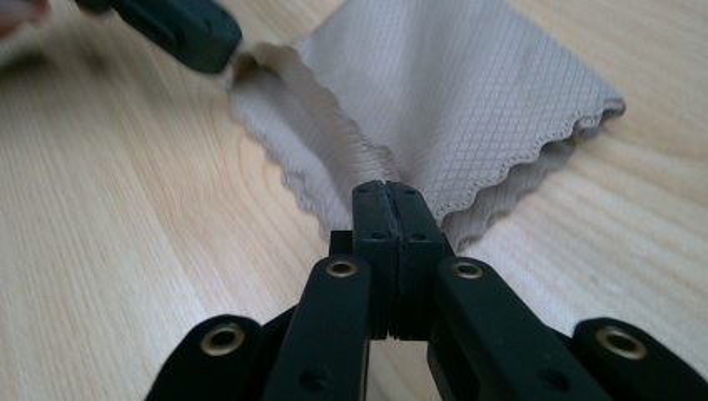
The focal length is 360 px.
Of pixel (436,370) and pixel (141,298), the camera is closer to pixel (436,370).
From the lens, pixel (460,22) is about 15 cm away.
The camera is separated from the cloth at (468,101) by 12 cm.
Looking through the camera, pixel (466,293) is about 7 cm away.
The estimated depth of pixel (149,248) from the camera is 14 cm.
